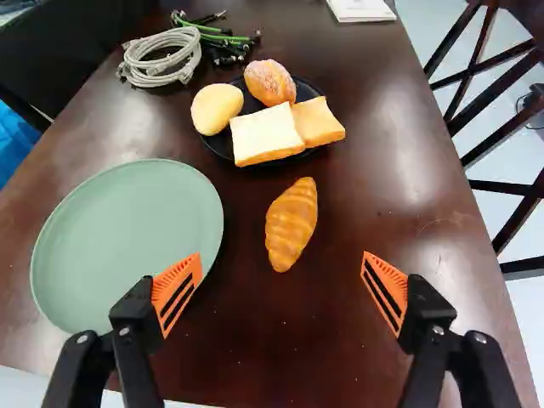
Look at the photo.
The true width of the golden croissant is six centimetres.
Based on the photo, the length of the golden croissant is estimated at twelve centimetres.
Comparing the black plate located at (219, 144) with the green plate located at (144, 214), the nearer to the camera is the green plate.
